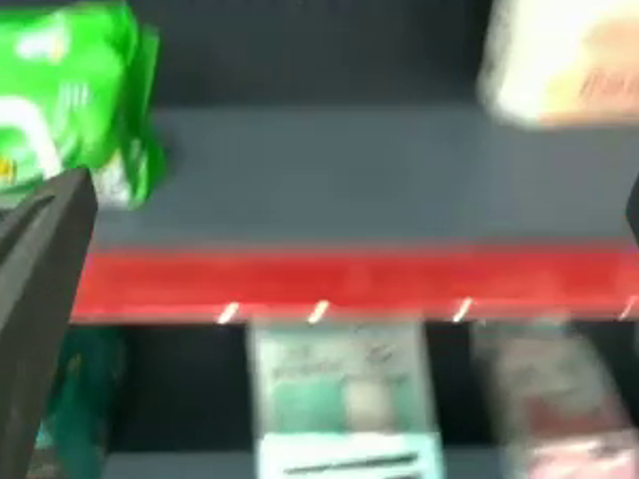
<question>What is the distance between the camera and the spot at pixel column 559, row 341? Tell me briefly.</question>
<answer>It's about 32.0 inches away.</answer>
<question>Guess how far the spot at pixel column 39, row 143 is from the lens. Tell me briefly.</question>
<answer>I'd say 14.1 inches.</answer>
<question>distance from camera to the spot at pixel column 314, row 282? Tell me briefly.</question>
<answer>I'd say 15.3 inches.</answer>
<question>depth of the spot at pixel column 122, row 35
Tell me briefly.</question>
<answer>The depth is 13.7 inches.</answer>
